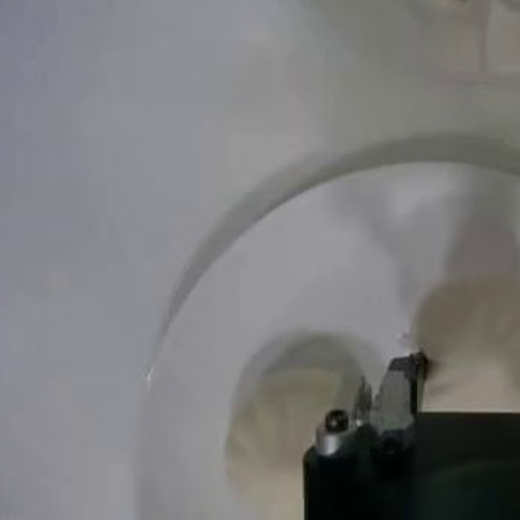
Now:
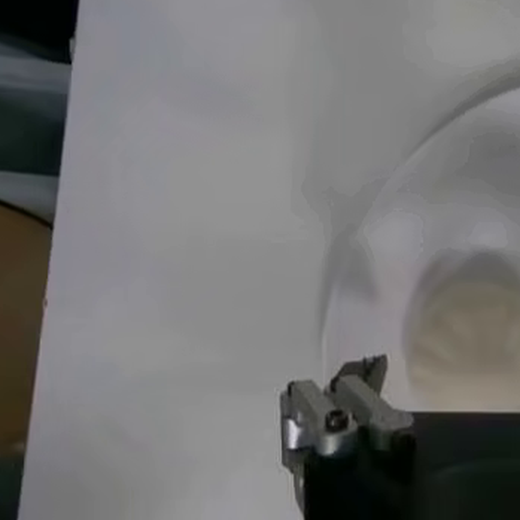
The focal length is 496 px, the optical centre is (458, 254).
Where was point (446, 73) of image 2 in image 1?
[275, 158]
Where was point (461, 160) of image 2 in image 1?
[281, 249]
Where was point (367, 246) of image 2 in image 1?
[181, 340]
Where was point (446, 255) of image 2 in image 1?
[271, 343]
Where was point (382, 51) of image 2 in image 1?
[207, 137]
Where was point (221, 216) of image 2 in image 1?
[35, 309]
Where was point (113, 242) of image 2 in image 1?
out of view
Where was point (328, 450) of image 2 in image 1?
on the gripper
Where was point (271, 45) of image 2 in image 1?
[90, 133]
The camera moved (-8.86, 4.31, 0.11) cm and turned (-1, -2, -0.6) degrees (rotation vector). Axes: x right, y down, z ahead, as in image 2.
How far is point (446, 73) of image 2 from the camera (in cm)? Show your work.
In image 1: (275, 158)
Lens distortion: small
Corrected for the turn = (275, 158) rotated by (1, 2, 0.6) degrees = (295, 148)
Disparity in x = 295 − 446 = -151 px
Pixels from centre = 295 − 458 = -163 px
Depth = (focal length × move right − pixels from centre × move ahead) ÷ disparity = (496 × (-8.86) − (-163) × 0.11) ÷ (-151) = (-4394.56 − (-17.93)) ÷ (-151) = -4376.63 ÷ (-151) = 29.0 cm
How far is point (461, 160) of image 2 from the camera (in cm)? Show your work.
In image 1: (281, 249)
Lens distortion: small
Corrected for the turn = (281, 249) rotated by (1, 2, 0.6) degrees = (300, 239)
Disparity in x = 300 − 461 = -161 px
Pixels from centre = 300 − 458 = -158 px
Depth = (focal length × move right − pixels from centre × move ahead) ÷ disparity = (496 × (-8.86) − (-158) × 0.11) ÷ (-161) = (-4394.56 − (-17.38)) ÷ (-161) = -4377.18 ÷ (-161) = 27.2 cm
